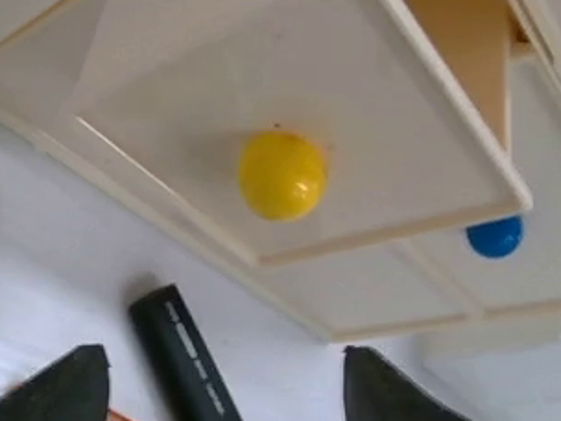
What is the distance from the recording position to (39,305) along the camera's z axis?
23.5cm

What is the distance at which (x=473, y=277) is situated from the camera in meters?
0.296

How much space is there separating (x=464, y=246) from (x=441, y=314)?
6.1 cm

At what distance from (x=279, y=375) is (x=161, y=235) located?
0.300ft

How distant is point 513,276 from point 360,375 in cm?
18.4

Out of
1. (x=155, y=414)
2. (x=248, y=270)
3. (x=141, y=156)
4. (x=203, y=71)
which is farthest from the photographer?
(x=248, y=270)

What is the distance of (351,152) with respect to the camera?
0.153 m

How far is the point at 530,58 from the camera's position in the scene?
0.192 m

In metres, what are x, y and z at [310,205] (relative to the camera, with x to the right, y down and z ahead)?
(0.006, -0.001, 0.153)

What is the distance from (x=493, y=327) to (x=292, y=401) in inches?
6.17

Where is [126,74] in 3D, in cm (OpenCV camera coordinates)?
(-3.1, -2.7, 14.5)

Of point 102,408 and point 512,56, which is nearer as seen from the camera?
point 102,408

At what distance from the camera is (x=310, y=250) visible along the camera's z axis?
191 millimetres

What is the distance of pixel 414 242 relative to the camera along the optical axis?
27.7 cm

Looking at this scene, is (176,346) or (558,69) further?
(176,346)

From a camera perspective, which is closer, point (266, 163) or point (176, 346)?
point (266, 163)

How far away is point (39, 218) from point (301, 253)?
10.3 centimetres

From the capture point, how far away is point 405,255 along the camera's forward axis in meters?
0.286

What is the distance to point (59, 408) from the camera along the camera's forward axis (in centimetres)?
11.0

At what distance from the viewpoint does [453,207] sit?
0.165m

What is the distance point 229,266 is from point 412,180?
162 millimetres

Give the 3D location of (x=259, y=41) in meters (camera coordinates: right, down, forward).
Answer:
(-0.004, -0.029, 0.130)

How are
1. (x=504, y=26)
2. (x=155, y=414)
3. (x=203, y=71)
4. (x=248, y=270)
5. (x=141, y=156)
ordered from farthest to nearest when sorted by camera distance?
(x=248, y=270)
(x=155, y=414)
(x=504, y=26)
(x=141, y=156)
(x=203, y=71)
